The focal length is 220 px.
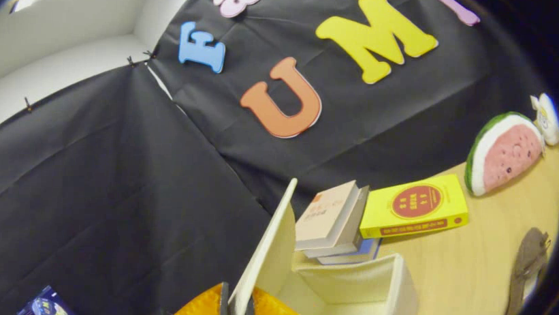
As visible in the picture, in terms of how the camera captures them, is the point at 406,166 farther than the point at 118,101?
No

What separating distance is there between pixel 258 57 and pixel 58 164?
3.384 ft

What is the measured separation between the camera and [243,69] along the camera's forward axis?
0.879 meters

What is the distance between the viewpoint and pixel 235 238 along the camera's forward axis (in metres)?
0.952

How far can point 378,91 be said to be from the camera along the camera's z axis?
2.236 feet

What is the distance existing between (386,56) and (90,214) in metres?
1.339

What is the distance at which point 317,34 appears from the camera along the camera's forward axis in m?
0.675

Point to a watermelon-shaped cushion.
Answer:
[502,152]

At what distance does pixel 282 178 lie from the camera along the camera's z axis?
1.015 meters

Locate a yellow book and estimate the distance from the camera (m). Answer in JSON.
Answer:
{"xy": [417, 206], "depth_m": 0.434}

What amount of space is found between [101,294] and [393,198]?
1.191 m

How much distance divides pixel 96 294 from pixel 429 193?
50.81 inches

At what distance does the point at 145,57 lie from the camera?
1.068 m

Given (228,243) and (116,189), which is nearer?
(116,189)

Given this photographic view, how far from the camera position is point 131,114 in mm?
904

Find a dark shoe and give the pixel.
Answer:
(525, 262)

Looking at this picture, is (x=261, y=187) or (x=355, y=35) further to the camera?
(x=261, y=187)

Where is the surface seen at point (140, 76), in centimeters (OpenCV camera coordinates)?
(-76.5, -58.1, 100.3)

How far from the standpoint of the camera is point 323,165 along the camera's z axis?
90.5 cm

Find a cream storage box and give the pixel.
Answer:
[380, 296]

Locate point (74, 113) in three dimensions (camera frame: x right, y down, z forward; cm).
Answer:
(-97.7, -30.6, 70.0)
